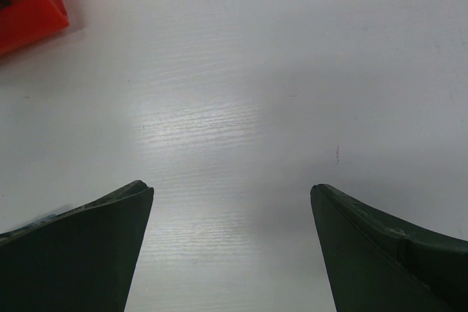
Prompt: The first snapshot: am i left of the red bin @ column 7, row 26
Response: nope

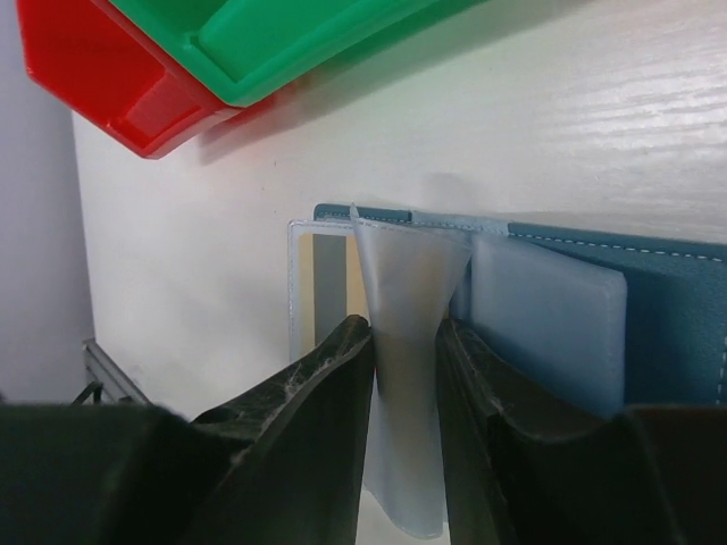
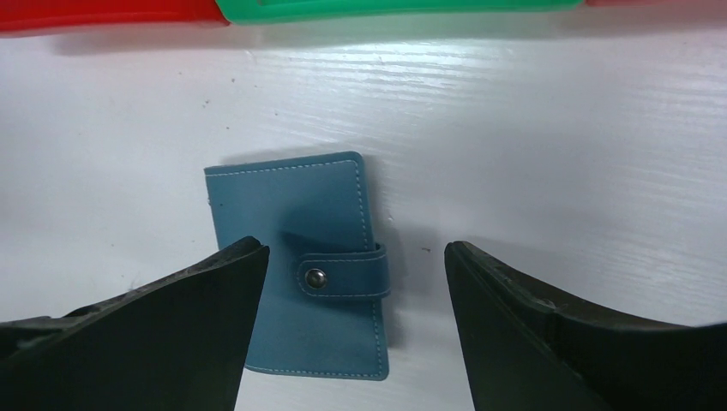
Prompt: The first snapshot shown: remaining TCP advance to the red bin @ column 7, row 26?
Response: 15.9 centimetres

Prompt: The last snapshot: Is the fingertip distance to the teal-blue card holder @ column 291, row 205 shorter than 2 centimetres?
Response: nope

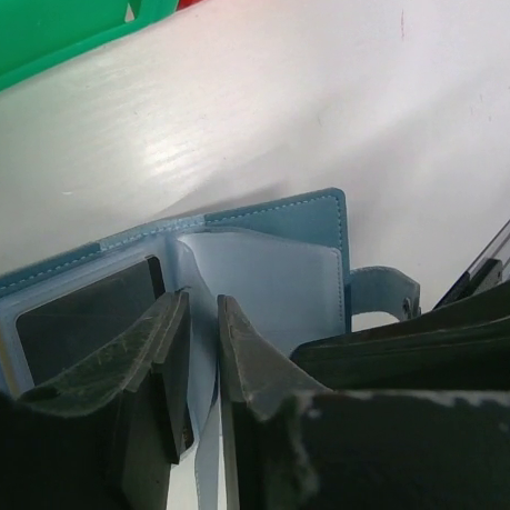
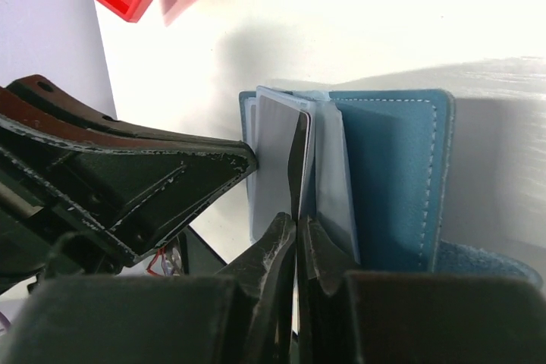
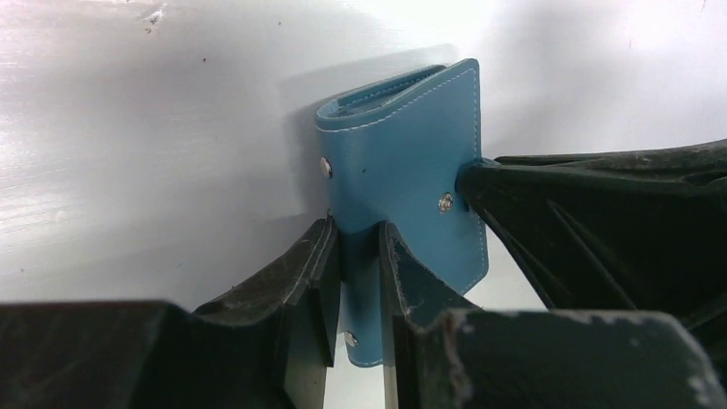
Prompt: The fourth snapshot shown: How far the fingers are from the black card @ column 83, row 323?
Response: 4.2 centimetres

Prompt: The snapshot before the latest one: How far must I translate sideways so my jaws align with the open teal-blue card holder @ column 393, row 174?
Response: right: 3.5 centimetres

